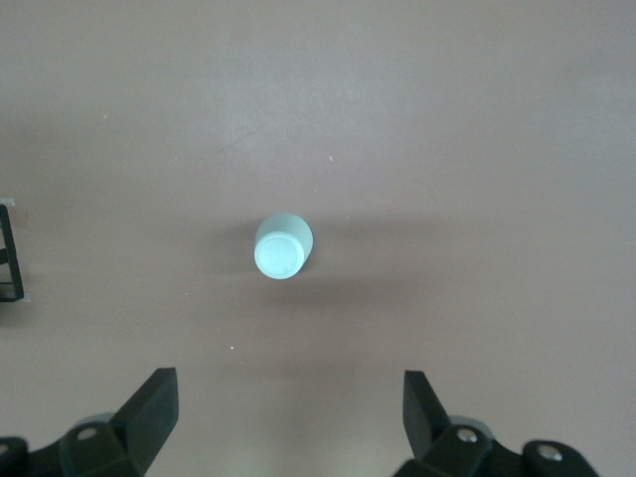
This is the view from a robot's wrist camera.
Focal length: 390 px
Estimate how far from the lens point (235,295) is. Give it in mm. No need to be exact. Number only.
530

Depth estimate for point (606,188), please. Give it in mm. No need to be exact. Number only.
507

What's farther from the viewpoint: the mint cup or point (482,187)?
point (482,187)

